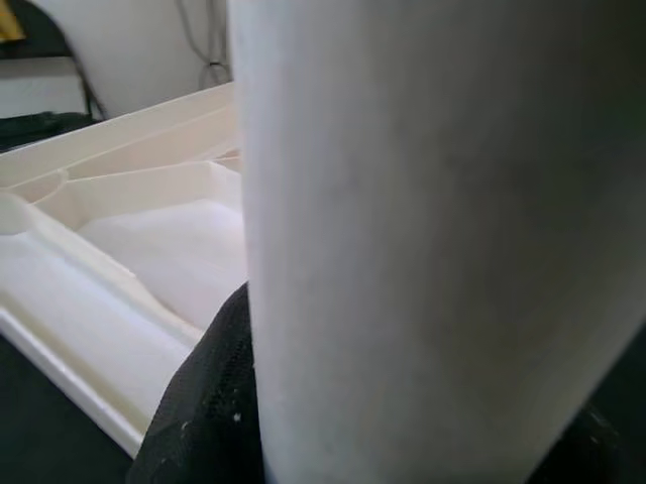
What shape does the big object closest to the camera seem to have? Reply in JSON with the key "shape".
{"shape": "roughly cylindrical"}
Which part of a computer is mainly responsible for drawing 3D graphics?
The graphics card (GPU)
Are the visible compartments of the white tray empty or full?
They look empty
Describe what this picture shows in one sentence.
A large, blurry pale grey object fills much of the view, with a white compartmented tray on a dark surface to its left and a pale wall behind.
What's the distance from my viewpoint to point (x=248, y=382)?
61 mm, roughly.
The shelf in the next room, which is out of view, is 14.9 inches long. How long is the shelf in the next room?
14.9 inches
